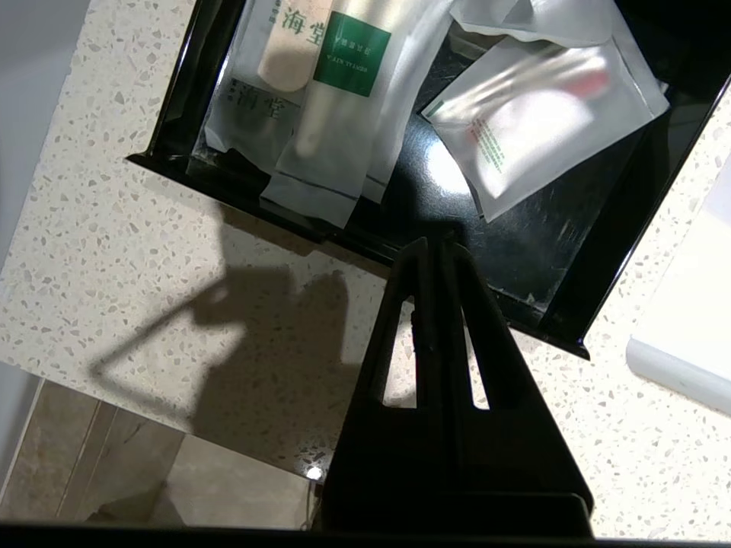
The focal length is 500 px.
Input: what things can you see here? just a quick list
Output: black tray, frosted packets, speckled countertop, black gripper, white object, tiled floor
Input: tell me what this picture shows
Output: a black gripper reaches over a speckled counter towards a glossy black tray holding several frosted packets.
Input: Guess how far pixel column 46, row 77 is from the lens. Answer in cm. Leave out the unit.
Output: 46.6
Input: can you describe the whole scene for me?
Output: a shiny black tray sits on a pale speckled countertop with several frosted plastic packets inside, one with a green label. a black gripper comes in from the bottom and a dark shadow falls across the counter. there's a white object off to the right, and some tiled floor shows past the counter's edge at the lower left.
Input: In three-dimensional space, how far apart are pixel column 46, row 406 and the point at column 284, row 60? Answer in cm. Leave out the unit.
Output: 51.9
